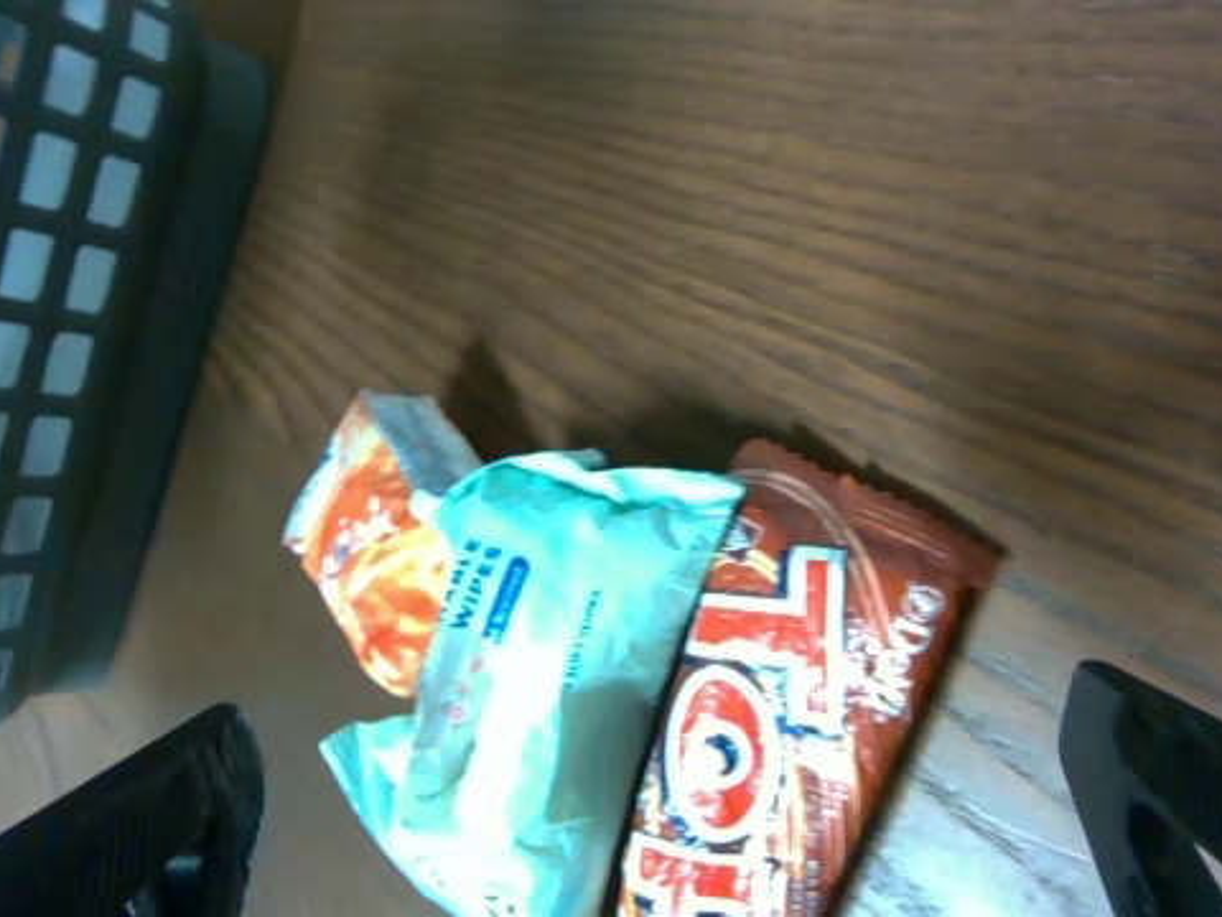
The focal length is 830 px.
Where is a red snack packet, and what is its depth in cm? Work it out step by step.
Position in the image: (843, 582)
Edge pixels: (678, 673), (903, 738)
Apparent span = √((903 - 678)² + (738 - 673)²) = 234 px
Actual span ≈ 4.2 cm
Distance from the camera = focal length × actual span / apparent span = 830 × 4.2 / 234 = 14.9 cm
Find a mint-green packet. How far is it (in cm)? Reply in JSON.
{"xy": [487, 778], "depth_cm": 16.7}
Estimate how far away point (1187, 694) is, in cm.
12.6
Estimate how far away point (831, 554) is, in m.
0.149
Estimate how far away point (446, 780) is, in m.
0.171
